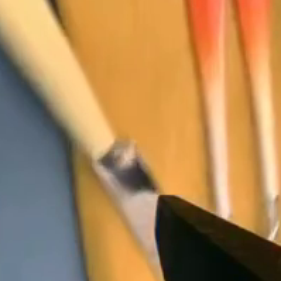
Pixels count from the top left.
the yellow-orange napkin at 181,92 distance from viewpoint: 16.3 cm.
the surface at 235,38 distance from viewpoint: 17.6 cm.
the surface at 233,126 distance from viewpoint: 18.4 cm.
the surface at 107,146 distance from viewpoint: 14.3 cm.
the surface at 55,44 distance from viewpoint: 12.4 cm.
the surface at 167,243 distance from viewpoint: 10.2 cm.
